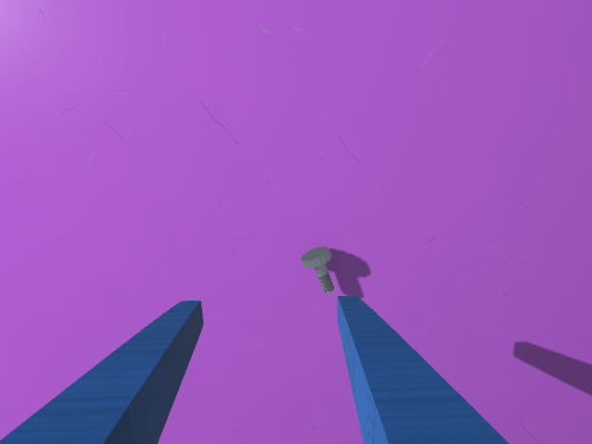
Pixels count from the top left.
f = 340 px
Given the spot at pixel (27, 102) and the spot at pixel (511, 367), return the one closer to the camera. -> the spot at pixel (27, 102)
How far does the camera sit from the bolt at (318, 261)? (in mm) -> 210 millimeters
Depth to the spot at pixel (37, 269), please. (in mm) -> 238 millimeters
